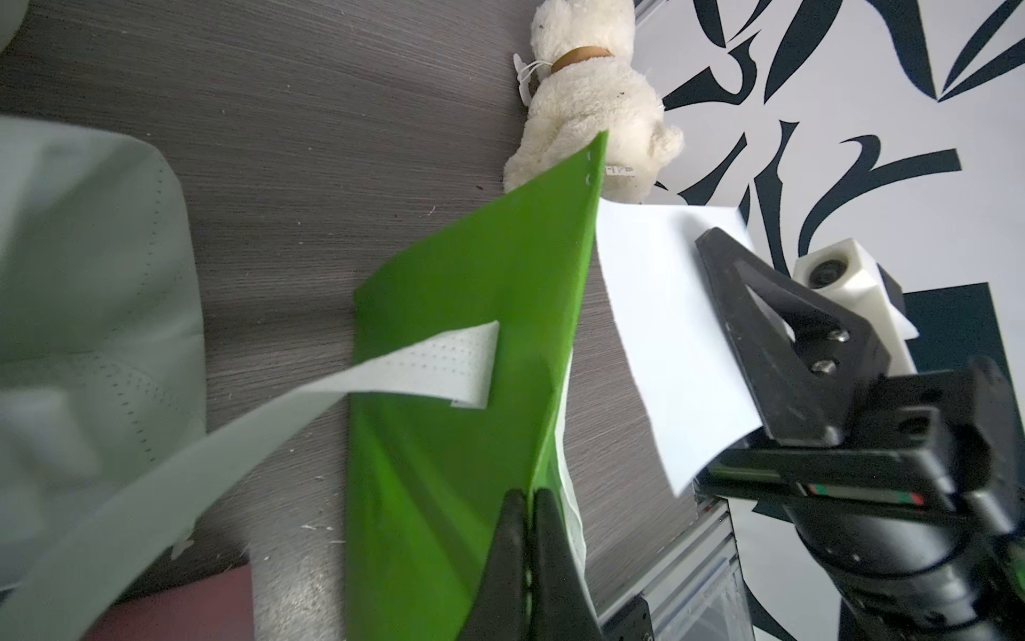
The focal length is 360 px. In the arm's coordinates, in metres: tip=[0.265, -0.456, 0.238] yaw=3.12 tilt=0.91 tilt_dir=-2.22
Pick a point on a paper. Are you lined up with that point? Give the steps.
Paper: at (685, 370)
Going straight down, the gripper lands at: (347, 437)
Gap right in the image ~ 0.054 m
Gap up in the image ~ 0.036 m
Image right, in the arm's axes = (cos(yaw), sin(yaw)) = (cos(3.12), sin(3.12)) = (-1.000, 0.022)
Image up, in the arm's axes = (-sin(yaw), cos(yaw)) = (-0.022, -1.000)
Move = gap right * image right + gap up * image up = 0.054 * (-1.000, 0.022) + 0.036 * (-0.022, -1.000) = (-0.055, -0.035) m
Goal = tip + move = (0.265, -0.456) + (-0.055, -0.035) = (0.210, -0.491) m
Length of the move = sqrt((-0.055)**2 + (-0.035)**2) = 0.065 m
Lined up (within 0.02 m)? 0.065 >= 0.02, so no
